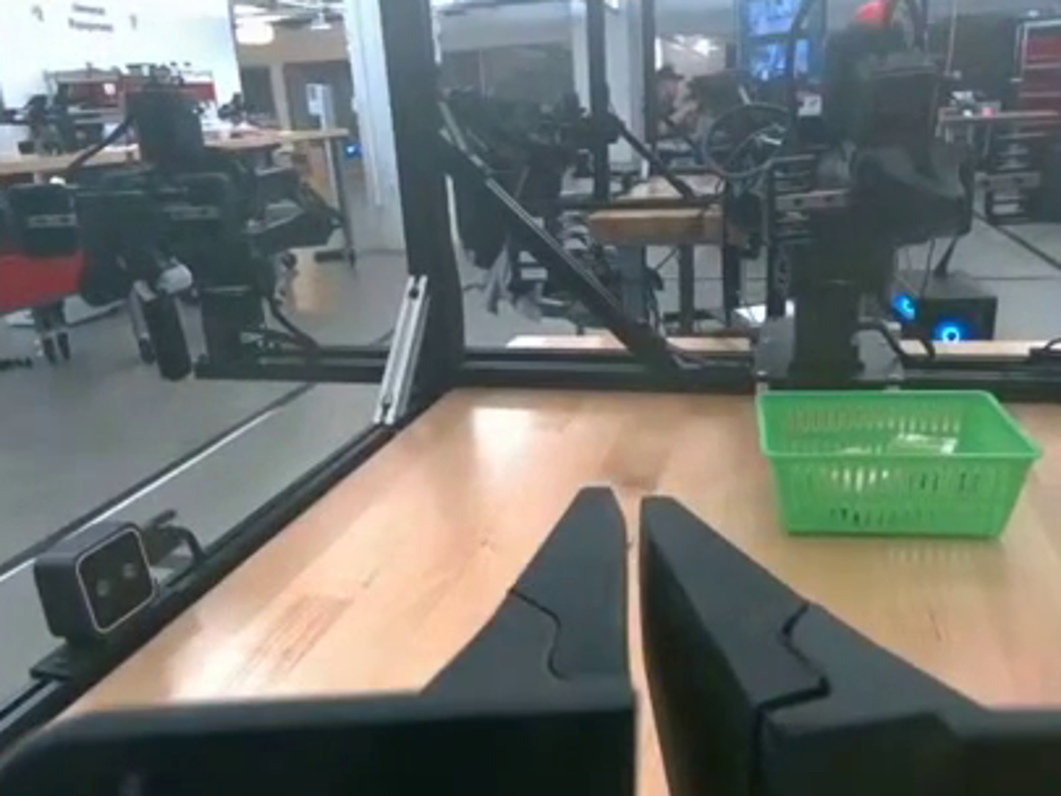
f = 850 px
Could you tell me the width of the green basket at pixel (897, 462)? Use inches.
5.6 inches or so.
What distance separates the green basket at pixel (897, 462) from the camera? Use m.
Close to 0.475 meters.
